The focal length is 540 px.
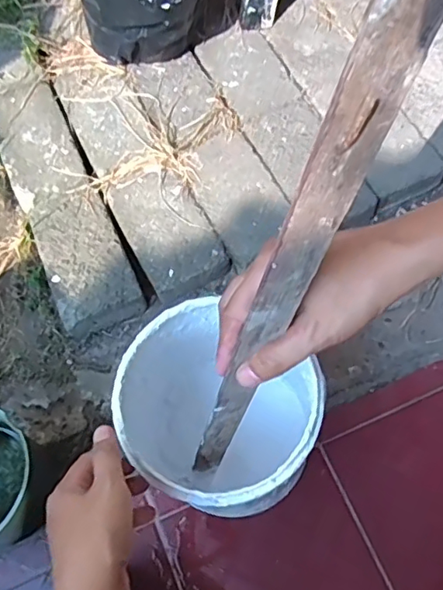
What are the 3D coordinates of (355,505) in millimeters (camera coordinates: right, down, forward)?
(150, 236, 604)

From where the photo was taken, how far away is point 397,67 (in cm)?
19.2

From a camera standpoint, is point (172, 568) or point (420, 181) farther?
point (420, 181)

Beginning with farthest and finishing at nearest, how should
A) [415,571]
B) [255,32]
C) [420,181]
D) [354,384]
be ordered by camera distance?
[255,32], [420,181], [354,384], [415,571]

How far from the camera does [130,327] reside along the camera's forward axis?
72.0 centimetres

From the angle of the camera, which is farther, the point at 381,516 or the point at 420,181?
the point at 420,181

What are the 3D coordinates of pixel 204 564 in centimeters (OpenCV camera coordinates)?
(-1.9, 29.6, 59.3)

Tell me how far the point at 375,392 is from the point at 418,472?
3.95 inches

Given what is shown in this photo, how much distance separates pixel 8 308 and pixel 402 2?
685 mm

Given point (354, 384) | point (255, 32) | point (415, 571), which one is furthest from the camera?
point (255, 32)

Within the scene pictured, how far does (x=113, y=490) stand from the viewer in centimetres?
38.4

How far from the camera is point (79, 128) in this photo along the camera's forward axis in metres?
0.830

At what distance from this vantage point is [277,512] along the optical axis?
1.979 ft

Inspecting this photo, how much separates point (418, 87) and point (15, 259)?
649 mm

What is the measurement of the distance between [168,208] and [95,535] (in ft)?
1.599

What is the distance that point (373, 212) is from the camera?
0.739m

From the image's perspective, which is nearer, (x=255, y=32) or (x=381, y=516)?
(x=381, y=516)

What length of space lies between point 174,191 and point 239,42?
0.303 metres

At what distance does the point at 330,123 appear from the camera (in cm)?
20.6

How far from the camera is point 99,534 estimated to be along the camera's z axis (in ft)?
1.168

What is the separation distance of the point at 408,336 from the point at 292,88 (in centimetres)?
41.7

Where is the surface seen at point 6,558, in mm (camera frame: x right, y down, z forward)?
(-237, 292, 599)

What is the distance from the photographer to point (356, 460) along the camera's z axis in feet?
2.032
